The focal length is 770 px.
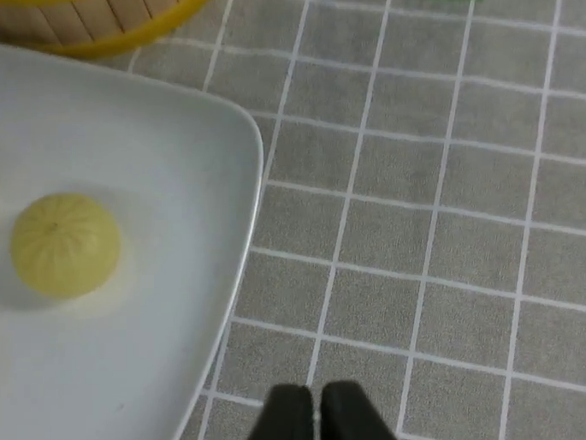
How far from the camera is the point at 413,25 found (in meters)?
0.476

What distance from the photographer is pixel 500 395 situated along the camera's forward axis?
388 millimetres

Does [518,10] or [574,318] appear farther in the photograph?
[518,10]

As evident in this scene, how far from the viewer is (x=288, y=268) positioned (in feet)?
1.399

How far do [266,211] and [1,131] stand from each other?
170mm

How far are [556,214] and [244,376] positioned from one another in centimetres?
18.9

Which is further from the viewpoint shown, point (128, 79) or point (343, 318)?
point (128, 79)

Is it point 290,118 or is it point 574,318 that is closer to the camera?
point 574,318

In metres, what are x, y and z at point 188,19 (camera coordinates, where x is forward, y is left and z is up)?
(0.495, 0.066, 0.127)

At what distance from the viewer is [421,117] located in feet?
1.483

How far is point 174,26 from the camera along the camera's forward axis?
0.492 meters

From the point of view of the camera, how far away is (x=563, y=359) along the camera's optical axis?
1.286 ft

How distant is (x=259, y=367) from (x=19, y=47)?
25.1 cm

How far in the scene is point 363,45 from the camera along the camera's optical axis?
18.71 inches

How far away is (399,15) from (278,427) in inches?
16.26

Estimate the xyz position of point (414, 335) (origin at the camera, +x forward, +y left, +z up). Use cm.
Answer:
(40.4, -6.3, -6.0)

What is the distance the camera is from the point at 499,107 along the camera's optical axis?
44.8 cm

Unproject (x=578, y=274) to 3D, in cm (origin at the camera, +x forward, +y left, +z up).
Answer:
(40.8, -14.9, -2.8)

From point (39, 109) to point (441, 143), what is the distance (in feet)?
0.787

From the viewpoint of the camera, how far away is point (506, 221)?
0.423m

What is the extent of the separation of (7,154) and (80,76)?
0.209 feet
